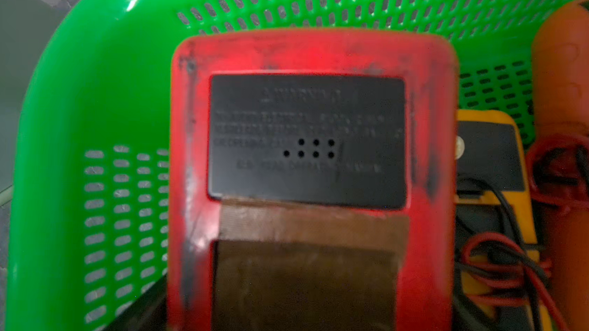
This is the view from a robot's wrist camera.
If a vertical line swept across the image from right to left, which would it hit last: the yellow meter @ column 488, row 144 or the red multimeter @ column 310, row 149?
the red multimeter
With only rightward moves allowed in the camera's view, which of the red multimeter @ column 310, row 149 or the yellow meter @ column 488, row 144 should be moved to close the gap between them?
the red multimeter
